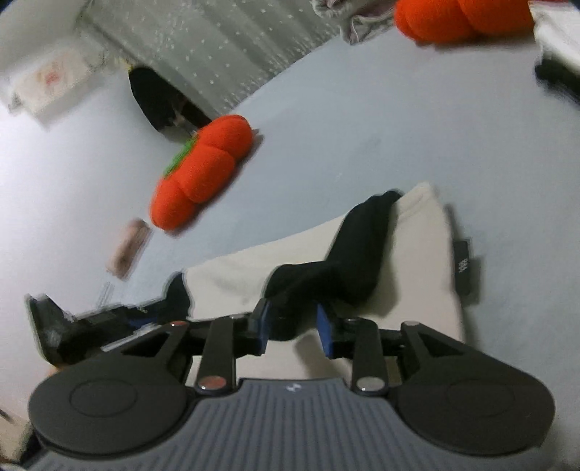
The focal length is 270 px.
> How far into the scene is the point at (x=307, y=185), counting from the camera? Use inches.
13.2 in.
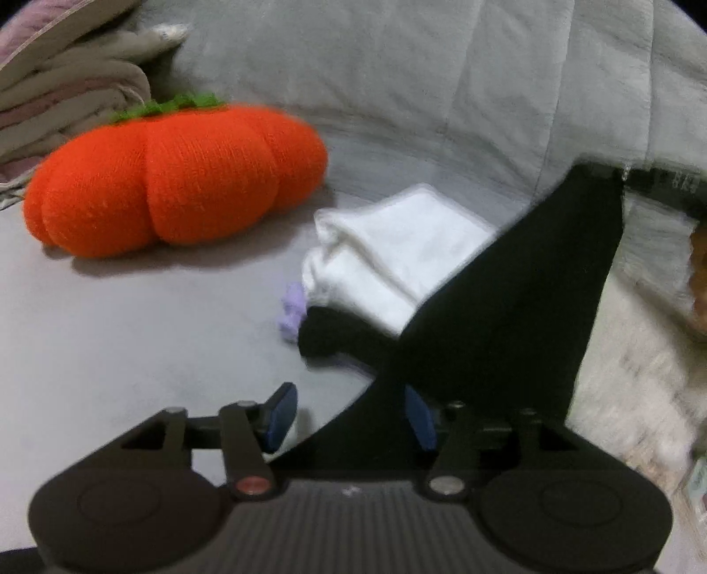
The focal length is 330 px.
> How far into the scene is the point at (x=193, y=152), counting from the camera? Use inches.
8.8 in.
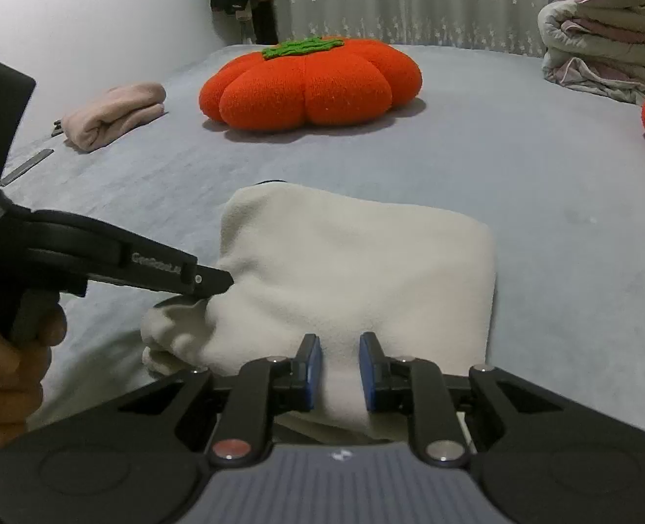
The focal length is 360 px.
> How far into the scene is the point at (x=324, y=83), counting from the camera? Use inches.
17.7 in.
